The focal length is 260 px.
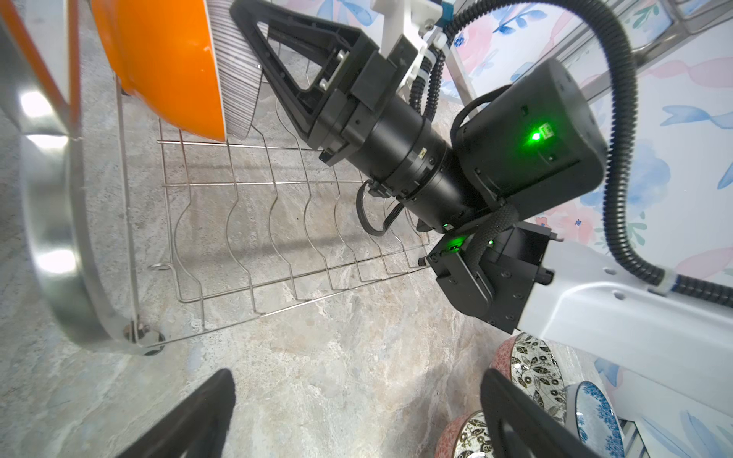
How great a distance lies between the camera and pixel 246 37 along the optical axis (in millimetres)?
160

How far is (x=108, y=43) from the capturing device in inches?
5.92

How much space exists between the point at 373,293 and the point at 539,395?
287mm

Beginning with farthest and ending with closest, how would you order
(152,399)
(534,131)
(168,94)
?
(152,399) → (168,94) → (534,131)

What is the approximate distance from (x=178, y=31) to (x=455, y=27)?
18.5 centimetres

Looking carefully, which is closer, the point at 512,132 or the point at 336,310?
the point at 512,132

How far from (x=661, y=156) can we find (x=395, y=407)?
63.1cm

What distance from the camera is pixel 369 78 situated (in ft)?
0.47

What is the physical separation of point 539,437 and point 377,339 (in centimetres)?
24.1

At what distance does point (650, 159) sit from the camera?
1.584 feet

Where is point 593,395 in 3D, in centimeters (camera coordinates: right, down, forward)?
(36.6, 23.7, 40.3)

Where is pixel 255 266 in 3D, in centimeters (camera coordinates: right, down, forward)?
(-10.6, 3.0, 25.7)

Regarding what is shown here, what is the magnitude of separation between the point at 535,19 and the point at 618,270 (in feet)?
1.81

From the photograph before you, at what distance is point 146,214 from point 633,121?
338 mm

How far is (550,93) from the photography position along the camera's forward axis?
128 millimetres

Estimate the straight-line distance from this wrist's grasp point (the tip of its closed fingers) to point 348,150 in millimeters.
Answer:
117

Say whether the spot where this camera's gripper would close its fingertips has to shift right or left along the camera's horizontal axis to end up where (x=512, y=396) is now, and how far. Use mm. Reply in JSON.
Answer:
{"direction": "right", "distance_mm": 48}

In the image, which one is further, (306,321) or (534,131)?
(306,321)

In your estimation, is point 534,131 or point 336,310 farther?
point 336,310

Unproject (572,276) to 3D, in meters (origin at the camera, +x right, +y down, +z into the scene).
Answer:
(0.142, 0.026, 0.172)

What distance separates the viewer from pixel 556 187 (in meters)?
0.15

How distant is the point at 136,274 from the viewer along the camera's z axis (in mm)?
209

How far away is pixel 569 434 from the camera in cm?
6.6

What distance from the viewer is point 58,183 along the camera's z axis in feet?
0.29

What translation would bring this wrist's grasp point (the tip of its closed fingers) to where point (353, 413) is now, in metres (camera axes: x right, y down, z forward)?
(-0.007, 0.118, 0.164)

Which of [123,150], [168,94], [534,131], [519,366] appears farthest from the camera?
[519,366]

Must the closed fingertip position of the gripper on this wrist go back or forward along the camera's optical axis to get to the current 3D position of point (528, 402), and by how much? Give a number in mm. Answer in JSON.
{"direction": "back", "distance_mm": 18}
